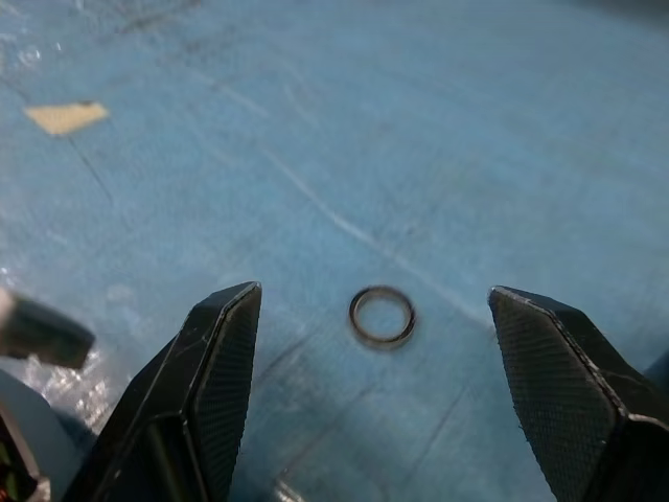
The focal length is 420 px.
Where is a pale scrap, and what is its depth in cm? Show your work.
Position in the image: (66, 117)
Endpoints: (33, 121), (107, 115)
Size in pixels = √((107 − 33)² + (121 − 115)²) = 74 px
Real size ≈ 3.2 cm
Distance = focal length × real size ÷ size in pixels = 420 × 3.2 ÷ 74 = 18.2 cm
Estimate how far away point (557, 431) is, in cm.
7.3
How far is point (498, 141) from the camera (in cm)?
18.7
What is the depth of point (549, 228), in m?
0.156
